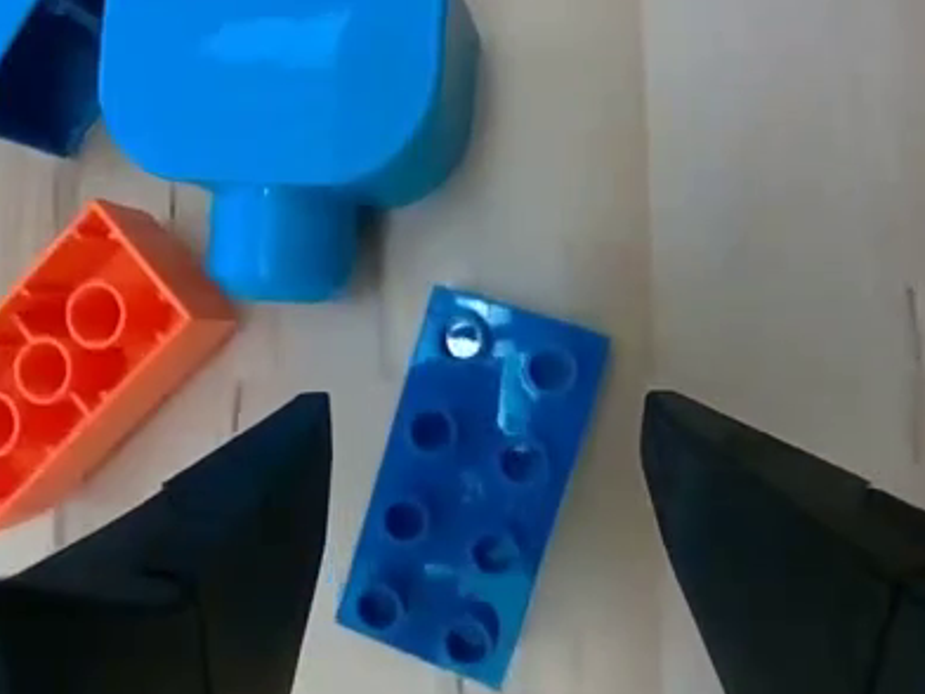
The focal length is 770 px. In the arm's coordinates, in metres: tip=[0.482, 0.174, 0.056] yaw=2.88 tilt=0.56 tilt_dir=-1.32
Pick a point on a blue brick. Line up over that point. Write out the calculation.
Blue brick: at (473, 485)
Spot straight below the gripper: (513, 425)
Error right in the image ≈ -0.007 m
Error up in the image ≈ -0.010 m
Image right, in the arm's axes = (cos(yaw), sin(yaw)) = (cos(2.88), sin(2.88)) = (-0.966, 0.259)
Image up, in the arm's axes = (-sin(yaw), cos(yaw)) = (-0.259, -0.966)
Move = error right × image right + error up × image up = -0.007 × (-0.966, 0.259) + (-0.010) × (-0.259, -0.966) = (0.009, 0.008) m
New position = tip + move = (0.482, 0.174) + (0.009, 0.008) = (0.491, 0.182) m
Length of the move = √(0.009² + 0.008²) = 0.012 m
Lined up already (within 0.02 m)? 0.012 < 0.02, so yes
